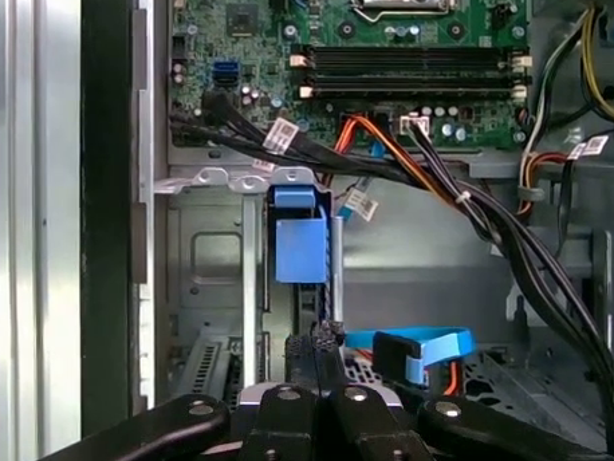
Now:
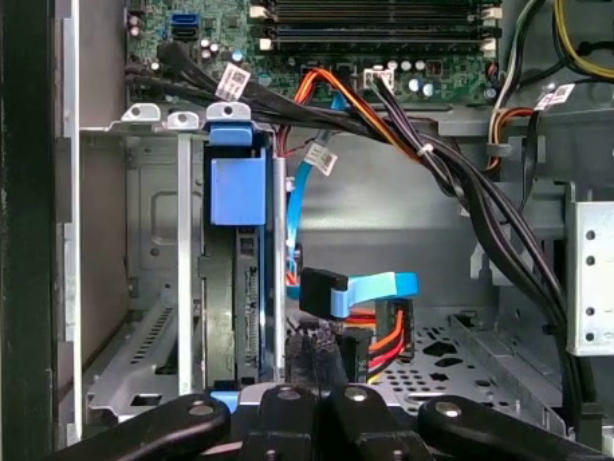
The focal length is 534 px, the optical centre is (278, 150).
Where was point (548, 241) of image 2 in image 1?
[577, 280]
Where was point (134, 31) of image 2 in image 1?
[178, 78]
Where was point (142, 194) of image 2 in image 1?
[182, 235]
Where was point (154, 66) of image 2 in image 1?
[197, 112]
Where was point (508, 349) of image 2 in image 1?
[542, 387]
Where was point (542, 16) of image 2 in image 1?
[569, 61]
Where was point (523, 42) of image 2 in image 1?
[551, 88]
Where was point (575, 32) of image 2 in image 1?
[601, 77]
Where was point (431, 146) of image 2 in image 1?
[468, 193]
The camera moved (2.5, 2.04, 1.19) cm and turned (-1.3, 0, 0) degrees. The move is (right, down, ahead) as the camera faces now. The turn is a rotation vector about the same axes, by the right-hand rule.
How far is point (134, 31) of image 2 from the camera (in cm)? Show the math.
Match in image 1: (178, 78)
Lens distortion: small
Without the rotation = (178, 78) rotated by (1.3, 0, 0) degrees = (178, 66)
Shift in x = 178 - 134 = 44 px
Pixels from centre = 178 - 278 = -100 px
Depth = (focal length * move right - pixels from centre * move ahead) / shift = (534 * 2.5 - (-100) * 1.19) / 44 = (1335 - (-119)) / 44 = 1454 / 44 = 33.0 cm
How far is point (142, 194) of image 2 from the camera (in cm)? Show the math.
Match in image 1: (182, 235)
Lens distortion: small
Without the rotation = (182, 235) rotated by (1.3, 0, 0) degrees = (182, 223)
Shift in x = 182 - 142 = 40 px
Pixels from centre = 182 - 278 = -96 px
Depth = (focal length * move right - pixels from centre * move ahead) / shift = (534 * 2.5 - (-96) * 1.19) / 40 = (1335 - (-114.24)) / 40 = 1449.24 / 40 = 36.2 cm
